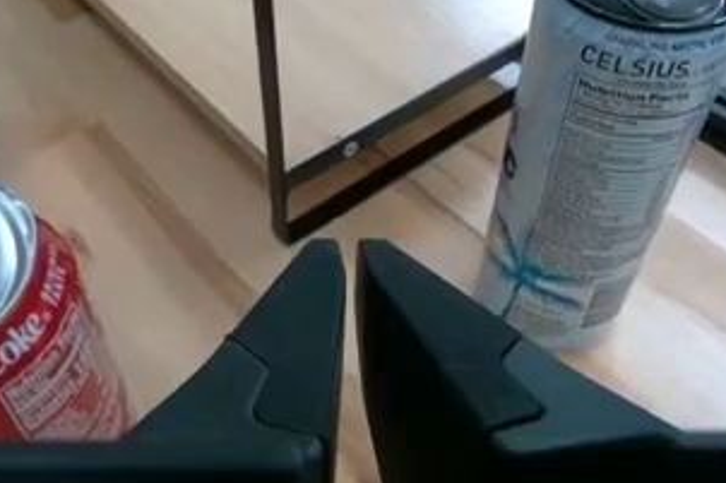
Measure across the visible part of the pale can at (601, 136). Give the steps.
True size ≈ 5.3 cm
Edge pixels: (512, 111), (685, 160)
Size in the image = sqrt((685 - 512)^2 + (160 - 111)^2) = 180 px
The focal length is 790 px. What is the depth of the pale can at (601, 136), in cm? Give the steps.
Depth = focal length * true size / size in the image = 790 * 5.3 / 180 = 23.3 cm
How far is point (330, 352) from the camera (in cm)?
7.3
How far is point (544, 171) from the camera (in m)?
0.249
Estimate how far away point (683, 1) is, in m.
0.210
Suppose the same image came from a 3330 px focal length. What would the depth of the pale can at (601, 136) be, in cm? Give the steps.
Depth = focal length * true size / size in the image = 3330 * 5.3 / 180 = 98.0 cm
